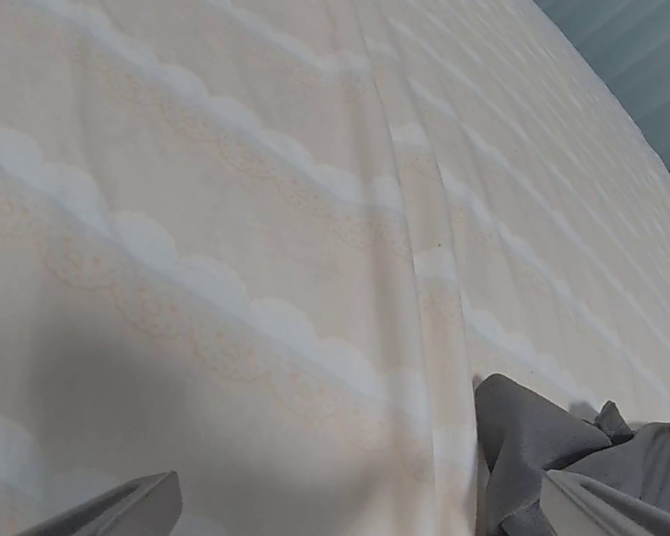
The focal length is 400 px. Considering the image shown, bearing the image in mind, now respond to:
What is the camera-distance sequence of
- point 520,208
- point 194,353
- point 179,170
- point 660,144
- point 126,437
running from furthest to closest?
point 660,144
point 520,208
point 179,170
point 194,353
point 126,437

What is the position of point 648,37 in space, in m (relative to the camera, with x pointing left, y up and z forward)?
(-1.097, 0.835, 1.054)

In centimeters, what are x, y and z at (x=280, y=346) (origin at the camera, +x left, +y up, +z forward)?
(1.9, -2.8, 13.8)

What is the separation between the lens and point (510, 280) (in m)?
0.236

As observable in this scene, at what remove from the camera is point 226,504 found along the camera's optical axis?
0.106 meters

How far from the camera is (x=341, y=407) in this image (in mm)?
140

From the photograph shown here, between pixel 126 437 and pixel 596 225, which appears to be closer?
pixel 126 437

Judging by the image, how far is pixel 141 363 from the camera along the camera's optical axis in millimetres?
112

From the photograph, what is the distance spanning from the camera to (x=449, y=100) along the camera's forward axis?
0.951 feet

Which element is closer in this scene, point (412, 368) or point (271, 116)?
point (412, 368)

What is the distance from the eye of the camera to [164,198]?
0.454 feet

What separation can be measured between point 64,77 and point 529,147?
0.364 m

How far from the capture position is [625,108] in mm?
1287

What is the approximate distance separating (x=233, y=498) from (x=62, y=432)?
0.174 feet

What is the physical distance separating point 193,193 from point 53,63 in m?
0.084

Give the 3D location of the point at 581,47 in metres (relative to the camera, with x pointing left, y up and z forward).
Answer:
(-0.879, 0.812, 1.185)

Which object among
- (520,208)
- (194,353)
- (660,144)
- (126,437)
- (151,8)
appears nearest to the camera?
(126,437)

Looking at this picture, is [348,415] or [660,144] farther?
[660,144]

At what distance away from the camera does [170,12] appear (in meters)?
0.180

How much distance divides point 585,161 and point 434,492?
0.482 metres

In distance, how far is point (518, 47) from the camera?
0.513 m

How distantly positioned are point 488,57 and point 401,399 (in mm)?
407
